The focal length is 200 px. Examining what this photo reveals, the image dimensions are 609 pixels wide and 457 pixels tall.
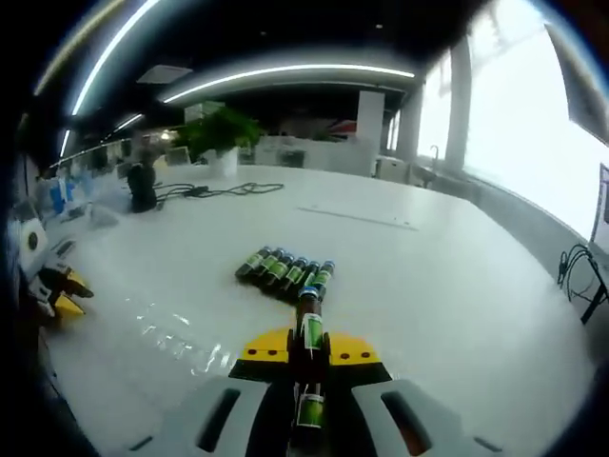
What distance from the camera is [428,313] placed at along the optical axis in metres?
0.198

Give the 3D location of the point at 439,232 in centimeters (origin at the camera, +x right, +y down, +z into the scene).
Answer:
(29.9, 0.0, 41.3)

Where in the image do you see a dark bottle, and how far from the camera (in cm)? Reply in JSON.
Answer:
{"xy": [312, 328], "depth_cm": 10.8}

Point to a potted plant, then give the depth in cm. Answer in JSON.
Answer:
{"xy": [221, 133], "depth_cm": 67.1}

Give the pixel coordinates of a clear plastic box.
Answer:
(176,338)

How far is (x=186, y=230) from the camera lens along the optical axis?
1.116ft

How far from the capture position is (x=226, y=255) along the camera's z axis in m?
0.283

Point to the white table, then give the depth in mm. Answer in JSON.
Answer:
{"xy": [457, 286], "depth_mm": 242}

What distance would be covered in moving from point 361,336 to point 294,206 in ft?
1.216

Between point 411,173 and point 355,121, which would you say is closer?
point 411,173

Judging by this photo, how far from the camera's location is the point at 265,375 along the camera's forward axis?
0.063m

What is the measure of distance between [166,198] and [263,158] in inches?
143.48

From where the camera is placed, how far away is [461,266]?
0.953ft

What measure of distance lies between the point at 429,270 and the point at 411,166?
236.3 centimetres

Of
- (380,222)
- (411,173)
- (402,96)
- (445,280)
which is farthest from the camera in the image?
(402,96)

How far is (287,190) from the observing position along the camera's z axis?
2.020 feet

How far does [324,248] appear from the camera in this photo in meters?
0.324

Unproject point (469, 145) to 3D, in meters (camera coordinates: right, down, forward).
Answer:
(1.518, -0.856, 1.379)

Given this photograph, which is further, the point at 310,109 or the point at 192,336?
the point at 310,109

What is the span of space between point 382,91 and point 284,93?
7.996 ft

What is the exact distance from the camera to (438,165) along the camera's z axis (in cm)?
213.6
